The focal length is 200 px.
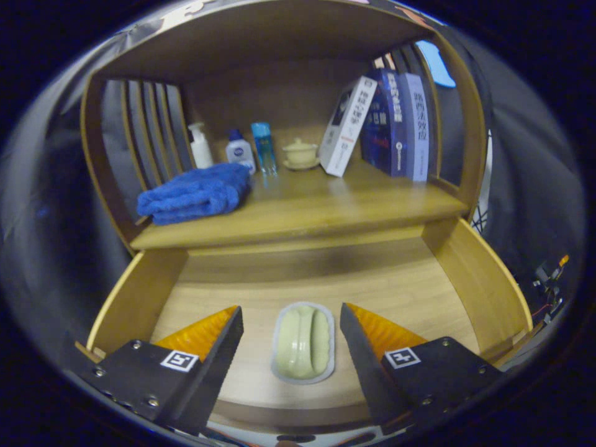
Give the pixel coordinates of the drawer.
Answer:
(468, 273)

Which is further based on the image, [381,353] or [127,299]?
[127,299]

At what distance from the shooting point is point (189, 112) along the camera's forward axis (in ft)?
1.374

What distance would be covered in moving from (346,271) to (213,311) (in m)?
0.227

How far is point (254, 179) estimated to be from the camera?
0.448 m

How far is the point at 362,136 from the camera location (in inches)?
17.97

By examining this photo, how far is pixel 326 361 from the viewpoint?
17.9 cm

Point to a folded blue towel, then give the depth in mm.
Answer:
(195, 194), 261 mm

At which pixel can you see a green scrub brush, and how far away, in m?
(303,343), 0.192 m

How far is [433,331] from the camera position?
18.9 centimetres

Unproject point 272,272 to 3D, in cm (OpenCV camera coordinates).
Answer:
(-4.3, 9.6, 33.8)

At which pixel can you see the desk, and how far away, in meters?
[326, 211], 0.269 meters

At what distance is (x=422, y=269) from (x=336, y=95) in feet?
1.665

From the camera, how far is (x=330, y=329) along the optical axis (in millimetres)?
221

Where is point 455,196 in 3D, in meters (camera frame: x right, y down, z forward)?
(0.257, -0.054, 0.257)

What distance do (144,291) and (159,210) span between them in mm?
151

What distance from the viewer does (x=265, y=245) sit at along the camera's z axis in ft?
1.245

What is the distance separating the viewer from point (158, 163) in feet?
1.078

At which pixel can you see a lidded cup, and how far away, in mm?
[301,152], 425 mm

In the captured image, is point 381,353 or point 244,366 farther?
point 244,366

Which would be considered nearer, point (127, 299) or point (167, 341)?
point (167, 341)

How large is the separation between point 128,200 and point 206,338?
0.698 meters
